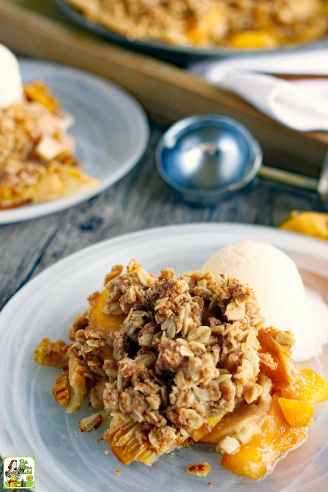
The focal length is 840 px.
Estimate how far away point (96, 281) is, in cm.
41.0
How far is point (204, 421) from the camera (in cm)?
32.8
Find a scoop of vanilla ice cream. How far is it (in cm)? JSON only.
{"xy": [266, 284], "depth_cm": 38.4}
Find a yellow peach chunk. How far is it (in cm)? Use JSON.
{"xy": [102, 316], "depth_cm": 36.5}
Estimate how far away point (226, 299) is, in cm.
34.5
